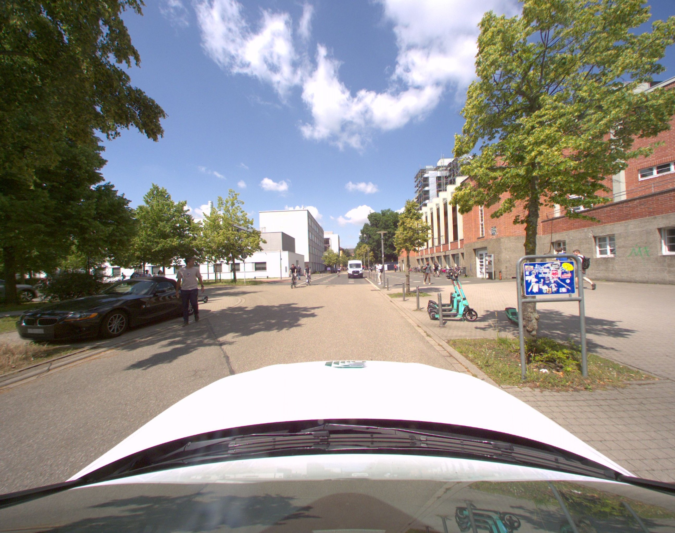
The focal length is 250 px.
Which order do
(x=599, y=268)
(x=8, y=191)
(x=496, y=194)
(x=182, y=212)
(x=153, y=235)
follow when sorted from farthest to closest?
(x=182, y=212) → (x=153, y=235) → (x=599, y=268) → (x=8, y=191) → (x=496, y=194)

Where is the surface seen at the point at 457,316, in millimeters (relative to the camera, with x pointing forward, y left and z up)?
(6923, -3153, -1399)

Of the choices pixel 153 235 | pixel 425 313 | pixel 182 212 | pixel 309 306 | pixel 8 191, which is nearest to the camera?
pixel 425 313

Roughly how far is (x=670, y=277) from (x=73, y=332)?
67.2 ft

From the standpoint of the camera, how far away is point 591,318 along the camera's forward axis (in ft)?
19.7

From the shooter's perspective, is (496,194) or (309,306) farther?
(309,306)

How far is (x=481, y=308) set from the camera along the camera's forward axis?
313 inches

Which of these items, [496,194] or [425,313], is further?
[425,313]

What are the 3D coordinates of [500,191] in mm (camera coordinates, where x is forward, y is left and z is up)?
(4940, -3101, 1418)

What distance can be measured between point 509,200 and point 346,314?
5.34 meters

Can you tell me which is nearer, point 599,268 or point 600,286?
point 600,286

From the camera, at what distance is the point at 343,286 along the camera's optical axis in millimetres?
18652

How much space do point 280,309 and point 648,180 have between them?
20826 mm

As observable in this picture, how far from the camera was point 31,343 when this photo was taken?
188 inches

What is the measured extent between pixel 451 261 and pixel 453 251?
1.50m

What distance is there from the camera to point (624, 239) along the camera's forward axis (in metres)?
12.7

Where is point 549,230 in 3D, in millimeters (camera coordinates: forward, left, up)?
(17485, -14336, 2375)

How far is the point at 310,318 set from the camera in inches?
292

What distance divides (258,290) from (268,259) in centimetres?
2724

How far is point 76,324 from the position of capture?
205 inches

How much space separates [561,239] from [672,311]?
12.3 metres

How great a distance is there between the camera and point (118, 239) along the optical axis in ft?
39.5

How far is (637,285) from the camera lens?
35.8 feet
